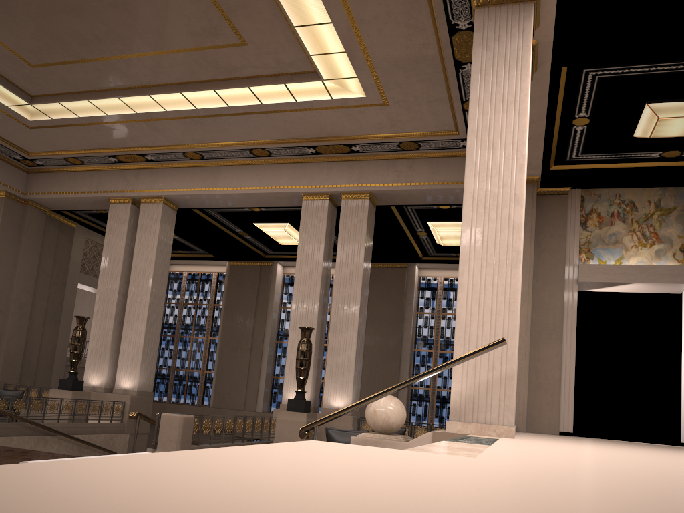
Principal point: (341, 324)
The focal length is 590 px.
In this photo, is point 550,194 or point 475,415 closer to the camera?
point 475,415

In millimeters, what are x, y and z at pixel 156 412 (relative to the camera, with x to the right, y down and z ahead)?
(-7040, 3358, 22350)

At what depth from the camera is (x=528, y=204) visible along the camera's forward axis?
1247 centimetres

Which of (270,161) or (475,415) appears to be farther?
(270,161)

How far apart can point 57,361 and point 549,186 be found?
51.0ft

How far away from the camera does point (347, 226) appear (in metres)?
14.3

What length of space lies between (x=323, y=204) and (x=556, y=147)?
5.63m

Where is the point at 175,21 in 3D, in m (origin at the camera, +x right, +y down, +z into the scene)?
(-2.87, -5.21, 10.12)

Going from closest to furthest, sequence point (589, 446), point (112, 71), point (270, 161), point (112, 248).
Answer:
point (589, 446), point (112, 71), point (270, 161), point (112, 248)

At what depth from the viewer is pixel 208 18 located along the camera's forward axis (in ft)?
32.7

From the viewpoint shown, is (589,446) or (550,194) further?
(550,194)

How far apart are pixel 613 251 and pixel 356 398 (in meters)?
6.55

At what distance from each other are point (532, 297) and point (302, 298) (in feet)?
17.6

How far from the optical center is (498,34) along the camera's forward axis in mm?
7200

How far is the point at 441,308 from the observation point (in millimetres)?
20793

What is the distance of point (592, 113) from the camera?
1011cm

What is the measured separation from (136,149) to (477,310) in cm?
1179

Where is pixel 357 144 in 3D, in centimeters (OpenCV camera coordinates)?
(35, -419, 1375)

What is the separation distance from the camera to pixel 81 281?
19849 millimetres

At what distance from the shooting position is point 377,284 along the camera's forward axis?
68.7ft

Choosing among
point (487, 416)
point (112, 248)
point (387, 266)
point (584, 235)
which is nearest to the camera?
point (487, 416)

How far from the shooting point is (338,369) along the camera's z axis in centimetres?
1383

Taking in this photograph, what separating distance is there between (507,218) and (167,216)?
1174cm
